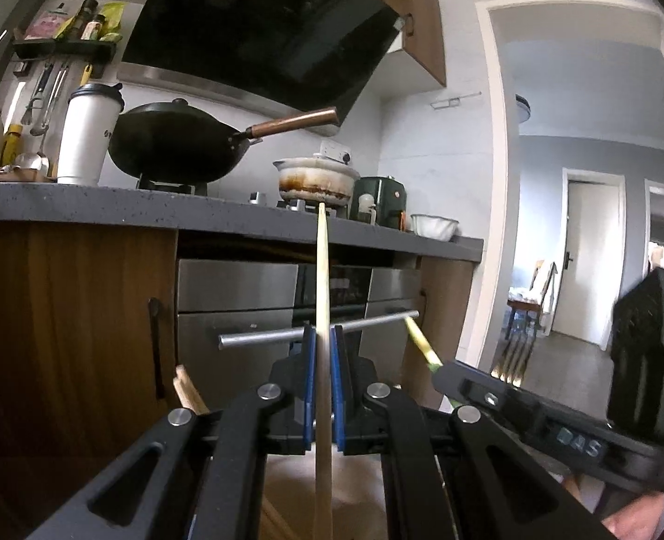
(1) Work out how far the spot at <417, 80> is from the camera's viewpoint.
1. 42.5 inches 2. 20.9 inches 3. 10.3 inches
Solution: 1. 42.5 inches
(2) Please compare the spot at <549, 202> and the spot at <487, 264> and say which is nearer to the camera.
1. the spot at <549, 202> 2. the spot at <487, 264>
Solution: 2. the spot at <487, 264>
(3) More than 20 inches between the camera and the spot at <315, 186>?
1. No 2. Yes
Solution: 2. Yes
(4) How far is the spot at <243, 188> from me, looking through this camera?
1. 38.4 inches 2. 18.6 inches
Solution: 1. 38.4 inches
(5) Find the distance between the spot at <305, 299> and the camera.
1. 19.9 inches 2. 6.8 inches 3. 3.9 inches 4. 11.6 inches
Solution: 1. 19.9 inches
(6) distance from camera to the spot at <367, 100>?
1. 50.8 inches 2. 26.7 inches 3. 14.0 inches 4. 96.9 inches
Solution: 1. 50.8 inches
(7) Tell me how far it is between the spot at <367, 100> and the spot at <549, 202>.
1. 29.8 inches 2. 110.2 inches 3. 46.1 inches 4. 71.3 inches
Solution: 2. 110.2 inches
